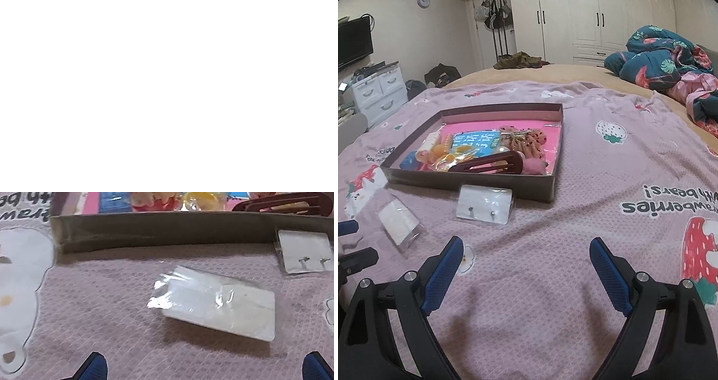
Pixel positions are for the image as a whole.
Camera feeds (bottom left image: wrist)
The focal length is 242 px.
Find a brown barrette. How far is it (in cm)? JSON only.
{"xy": [282, 206], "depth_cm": 22.3}
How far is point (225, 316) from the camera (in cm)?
14.2
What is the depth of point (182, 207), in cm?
21.3
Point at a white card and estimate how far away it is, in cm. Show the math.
Location: (214, 302)
Edges: (154, 286), (275, 317)
Size in pixels = sqrt((275 - 154)**2 + (317 - 286)**2) = 125 px
Physical size ~ 7.9 cm
Depth = focal length * physical size / size in pixels = 242 * 7.9 / 125 = 15.3 cm
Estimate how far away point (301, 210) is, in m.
0.227
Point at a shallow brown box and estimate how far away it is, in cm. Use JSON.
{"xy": [203, 232], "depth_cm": 19.5}
